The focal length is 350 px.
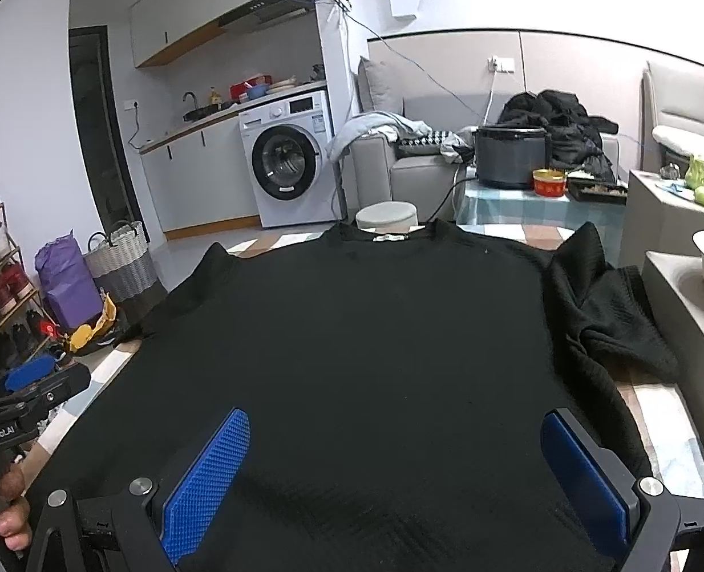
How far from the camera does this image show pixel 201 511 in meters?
0.072

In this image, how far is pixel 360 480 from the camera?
211 millimetres

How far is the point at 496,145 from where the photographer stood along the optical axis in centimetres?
116.2

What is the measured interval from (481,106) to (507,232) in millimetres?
2162

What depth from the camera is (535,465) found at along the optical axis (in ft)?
0.620

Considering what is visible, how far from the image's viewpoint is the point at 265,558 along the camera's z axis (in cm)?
16.7

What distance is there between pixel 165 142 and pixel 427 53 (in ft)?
7.633

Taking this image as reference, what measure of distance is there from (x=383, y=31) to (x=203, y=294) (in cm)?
267.8

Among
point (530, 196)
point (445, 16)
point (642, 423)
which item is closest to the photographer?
point (642, 423)

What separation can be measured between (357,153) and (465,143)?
622 millimetres

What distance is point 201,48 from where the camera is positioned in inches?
99.28

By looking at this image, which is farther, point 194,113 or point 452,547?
point 194,113

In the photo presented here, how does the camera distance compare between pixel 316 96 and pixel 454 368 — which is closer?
pixel 454 368

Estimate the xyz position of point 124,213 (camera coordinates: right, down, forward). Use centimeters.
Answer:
(-215.2, -71.7, 272.7)

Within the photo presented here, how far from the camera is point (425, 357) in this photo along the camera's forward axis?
1.013 feet

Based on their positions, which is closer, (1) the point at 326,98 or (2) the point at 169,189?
(1) the point at 326,98

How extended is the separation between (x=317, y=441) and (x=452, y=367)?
0.132 meters

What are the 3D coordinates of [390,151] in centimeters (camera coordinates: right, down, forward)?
(21.1, -80.0, 195.1)

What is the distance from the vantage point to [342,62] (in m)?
1.973

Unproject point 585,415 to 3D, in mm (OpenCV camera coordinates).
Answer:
(180, 99, 212)

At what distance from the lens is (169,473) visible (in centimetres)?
7.4

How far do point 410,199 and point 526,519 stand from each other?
6.411ft

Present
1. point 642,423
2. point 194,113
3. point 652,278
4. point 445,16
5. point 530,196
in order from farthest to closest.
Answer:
point 194,113, point 445,16, point 530,196, point 652,278, point 642,423
